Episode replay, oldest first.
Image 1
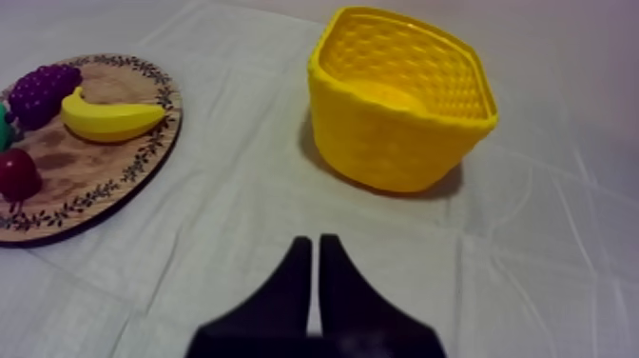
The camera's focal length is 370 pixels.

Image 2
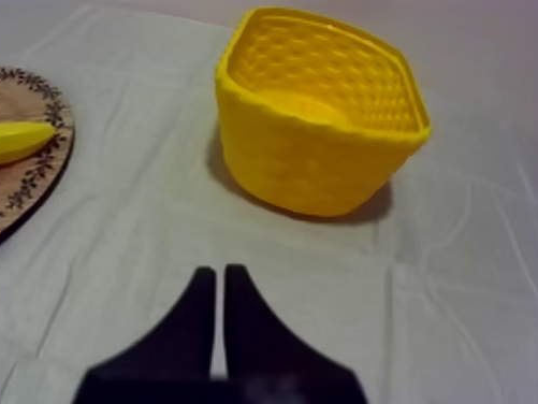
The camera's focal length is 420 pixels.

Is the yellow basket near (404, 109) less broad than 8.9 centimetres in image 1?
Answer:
no
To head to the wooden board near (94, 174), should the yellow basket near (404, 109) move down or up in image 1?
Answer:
down
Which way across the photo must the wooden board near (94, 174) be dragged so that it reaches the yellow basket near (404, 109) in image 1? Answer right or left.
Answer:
right
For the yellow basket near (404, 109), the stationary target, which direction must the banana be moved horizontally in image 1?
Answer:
right
